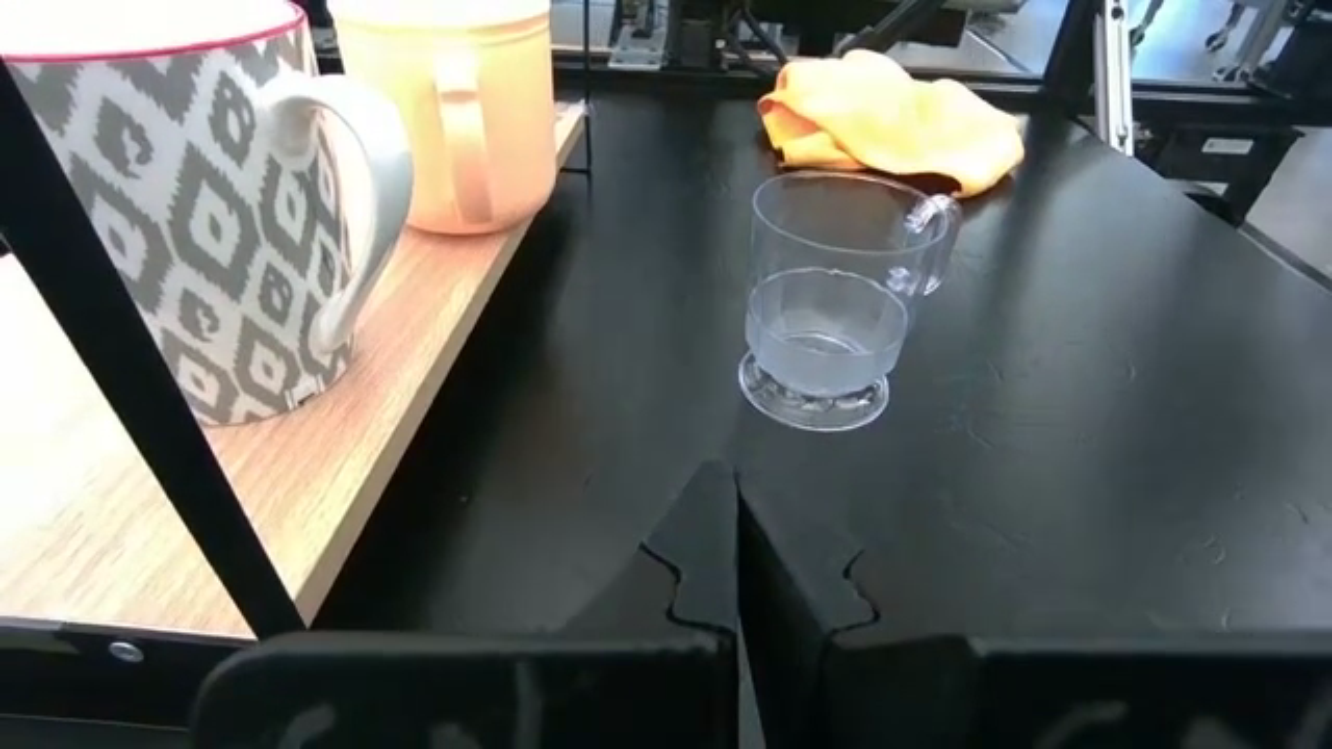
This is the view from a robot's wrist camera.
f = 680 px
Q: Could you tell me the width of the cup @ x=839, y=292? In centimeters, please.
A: It's about 6.5 centimeters across.
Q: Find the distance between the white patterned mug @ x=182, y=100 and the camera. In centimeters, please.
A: Its depth is about 14.5 centimeters.
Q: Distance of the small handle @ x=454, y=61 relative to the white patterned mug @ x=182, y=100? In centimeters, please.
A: Around 12.8 centimeters.
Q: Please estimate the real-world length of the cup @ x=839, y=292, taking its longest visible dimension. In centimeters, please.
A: Probably 10.7 centimeters.
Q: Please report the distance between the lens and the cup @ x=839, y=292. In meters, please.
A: I'd say 0.246 meters.
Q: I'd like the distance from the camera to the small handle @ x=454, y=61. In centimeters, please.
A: I'd estimate 25.5 centimeters.
